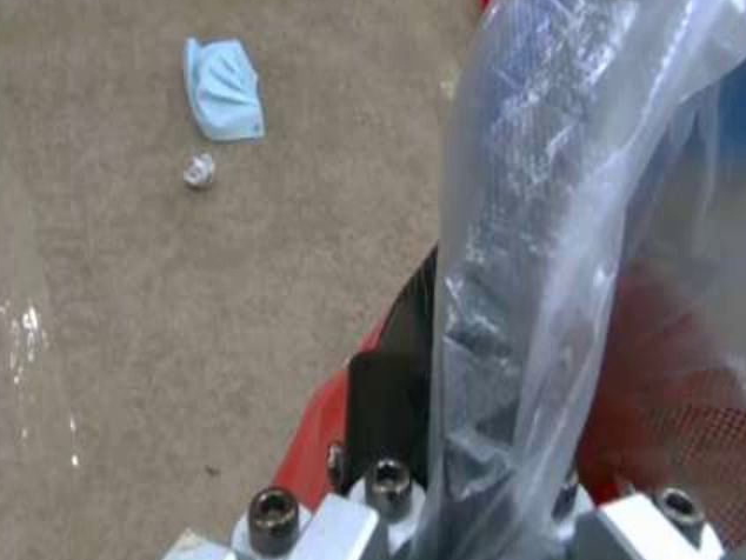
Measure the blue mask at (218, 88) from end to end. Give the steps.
Actual span ≈ 8.2 cm
Edges: (186, 94), (258, 83)
Span in the image = sqrt((258 - 186)^2 + (94 - 83)^2) = 73 px
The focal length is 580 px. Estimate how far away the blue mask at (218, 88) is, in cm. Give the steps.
Depth = focal length * actual span / span in the image = 580 * 8.2 / 73 = 65.2 cm
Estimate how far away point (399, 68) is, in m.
0.773
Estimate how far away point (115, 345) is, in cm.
51.7
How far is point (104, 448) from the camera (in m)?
0.476
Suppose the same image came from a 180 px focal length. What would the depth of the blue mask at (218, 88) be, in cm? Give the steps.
Depth = focal length * actual span / span in the image = 180 * 8.2 / 73 = 20.2 cm
